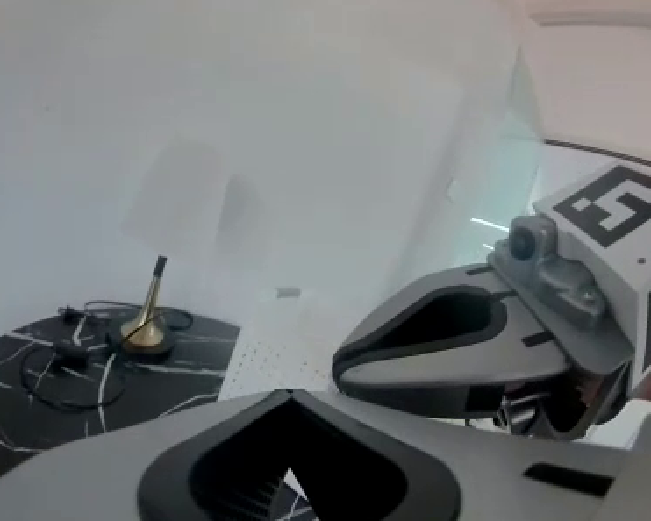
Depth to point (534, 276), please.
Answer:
Approximately 12.4 cm.
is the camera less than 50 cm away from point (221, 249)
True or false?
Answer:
False.
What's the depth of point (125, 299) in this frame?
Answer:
Approximately 51.9 cm.
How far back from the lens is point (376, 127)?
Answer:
Approximately 77.7 cm.
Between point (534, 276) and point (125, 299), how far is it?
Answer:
Approximately 71.0 cm.
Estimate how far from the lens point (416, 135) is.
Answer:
Approximately 89.0 cm.
